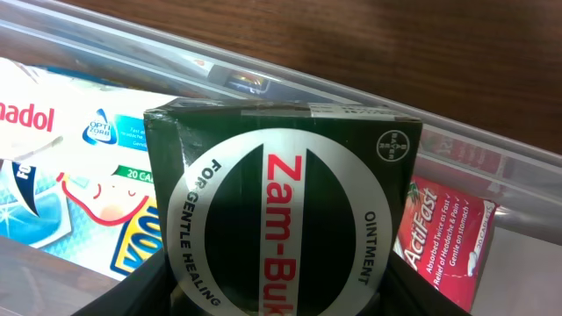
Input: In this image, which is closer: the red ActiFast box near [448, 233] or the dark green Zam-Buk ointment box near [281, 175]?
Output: The dark green Zam-Buk ointment box.
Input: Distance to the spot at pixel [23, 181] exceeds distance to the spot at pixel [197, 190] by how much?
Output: 4 inches.
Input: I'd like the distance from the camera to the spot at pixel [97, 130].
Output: 5 inches.
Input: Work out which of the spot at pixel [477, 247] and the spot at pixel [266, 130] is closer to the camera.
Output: The spot at pixel [266, 130].
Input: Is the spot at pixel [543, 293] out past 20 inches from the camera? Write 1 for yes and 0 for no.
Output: 0
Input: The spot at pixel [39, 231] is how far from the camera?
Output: 6 inches.
